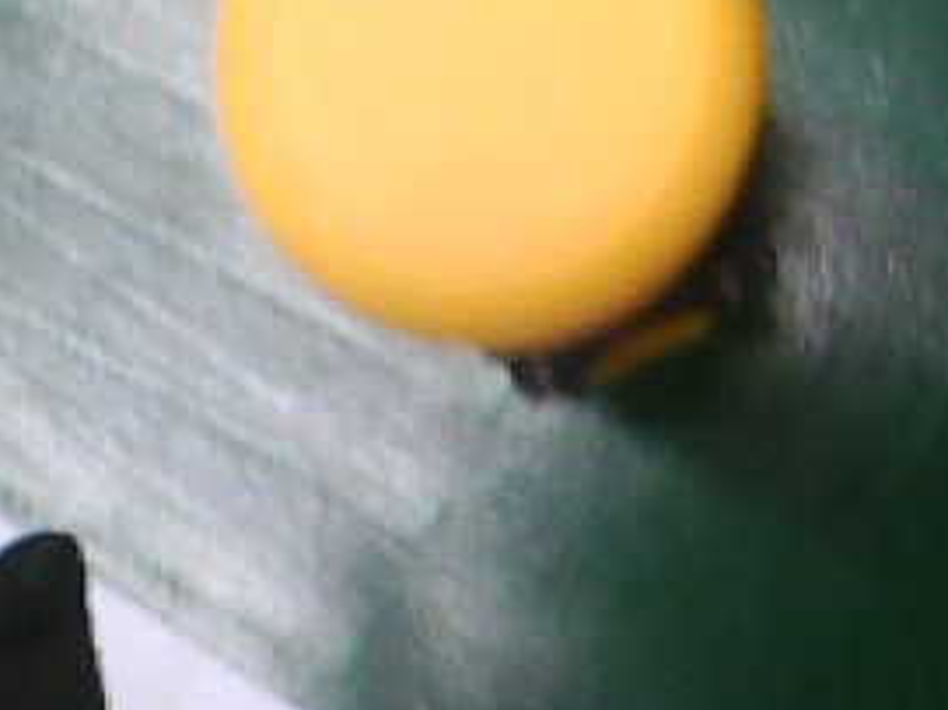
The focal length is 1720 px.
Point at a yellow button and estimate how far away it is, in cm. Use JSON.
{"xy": [491, 40], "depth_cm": 11.7}
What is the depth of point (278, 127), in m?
0.118
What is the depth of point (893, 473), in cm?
18.3
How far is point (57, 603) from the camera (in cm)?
10.5
